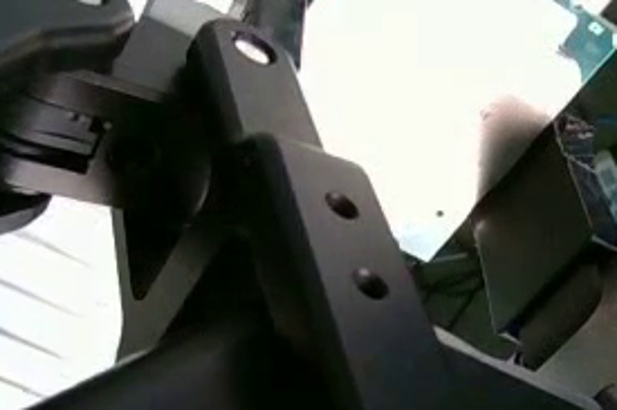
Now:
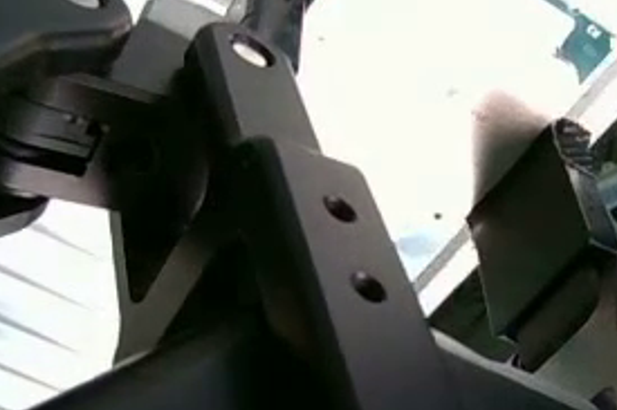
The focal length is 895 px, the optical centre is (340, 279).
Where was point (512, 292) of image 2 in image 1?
on the gripper
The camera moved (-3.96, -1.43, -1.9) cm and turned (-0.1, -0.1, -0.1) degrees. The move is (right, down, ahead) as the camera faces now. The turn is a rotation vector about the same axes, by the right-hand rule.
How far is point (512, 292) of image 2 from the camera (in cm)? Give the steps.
In image 1: it moves with the camera, so can't triangulate
Estimated depth ~ 14.8 cm
